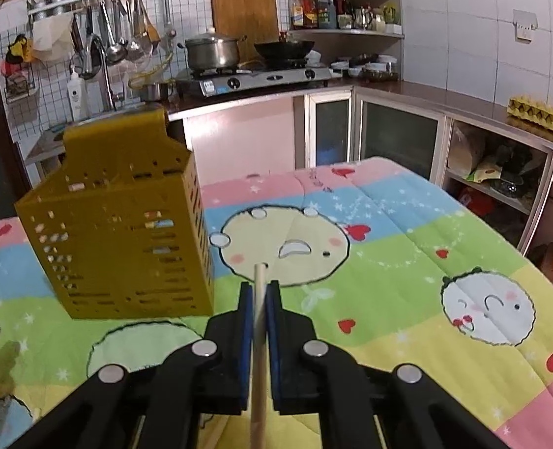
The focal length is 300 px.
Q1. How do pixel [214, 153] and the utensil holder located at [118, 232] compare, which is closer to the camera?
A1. the utensil holder located at [118, 232]

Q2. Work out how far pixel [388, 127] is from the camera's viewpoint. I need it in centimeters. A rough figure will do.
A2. 139 centimeters

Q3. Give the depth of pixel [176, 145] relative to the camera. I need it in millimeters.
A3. 252 millimeters

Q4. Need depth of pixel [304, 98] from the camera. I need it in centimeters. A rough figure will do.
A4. 132 centimeters

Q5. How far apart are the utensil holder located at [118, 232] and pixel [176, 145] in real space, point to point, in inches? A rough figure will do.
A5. 4 inches

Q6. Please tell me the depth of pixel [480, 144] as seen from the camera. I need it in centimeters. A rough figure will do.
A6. 119 centimeters

